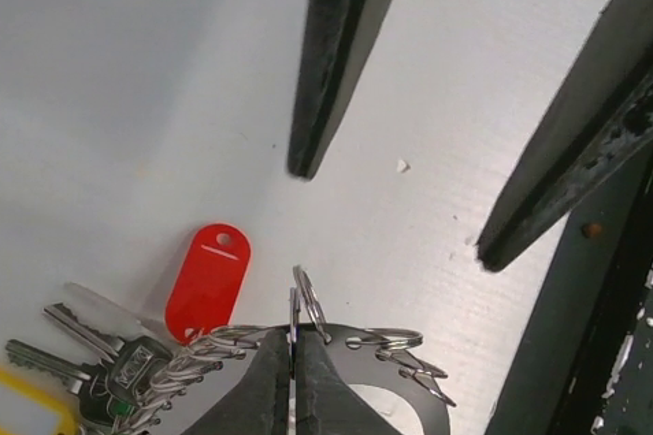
Query: Which side of the red tag at 197,311 would I tap, right or left as seen in the image, to move it farther from the yellow tag at 0,405?
Result: Left.
Query: Which side of the red tag at 197,311, right or left in the camera view, faces away from the yellow tag at 0,405?
Result: Right.
